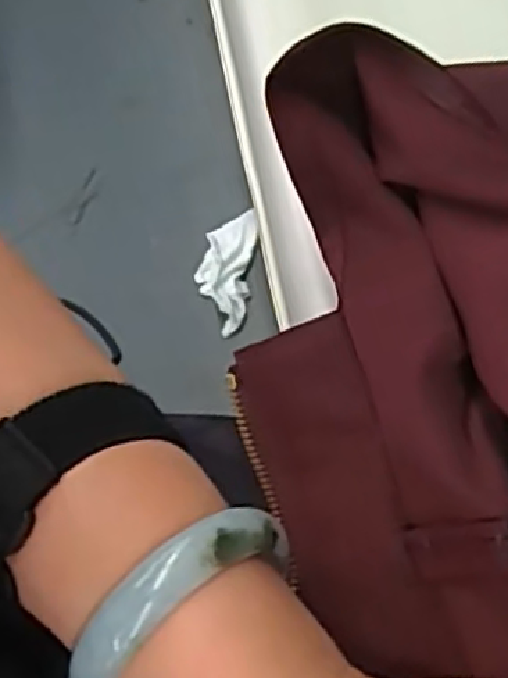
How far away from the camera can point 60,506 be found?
9.01 inches

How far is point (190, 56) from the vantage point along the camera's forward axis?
1224 millimetres

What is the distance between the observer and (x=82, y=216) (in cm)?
116.9

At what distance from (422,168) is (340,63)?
35 millimetres

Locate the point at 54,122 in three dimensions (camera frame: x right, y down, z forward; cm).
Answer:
(-27.1, -29.9, 125.7)

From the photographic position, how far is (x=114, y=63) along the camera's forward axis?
127.6 centimetres

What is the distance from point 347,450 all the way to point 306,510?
0.02 m

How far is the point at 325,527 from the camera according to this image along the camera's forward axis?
0.817ft

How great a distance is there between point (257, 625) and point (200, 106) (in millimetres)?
1057

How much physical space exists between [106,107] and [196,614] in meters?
1.10

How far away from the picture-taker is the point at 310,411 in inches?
9.79

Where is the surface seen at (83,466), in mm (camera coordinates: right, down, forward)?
(-42, 32, 230)

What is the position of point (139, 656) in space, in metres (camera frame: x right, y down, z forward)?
(-0.026, 0.074, 0.212)

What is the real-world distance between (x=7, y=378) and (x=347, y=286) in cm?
9.3

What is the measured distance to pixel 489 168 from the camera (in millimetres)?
215

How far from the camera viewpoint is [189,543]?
21.6 cm

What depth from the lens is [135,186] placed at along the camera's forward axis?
1.20m

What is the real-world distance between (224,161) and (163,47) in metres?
0.20
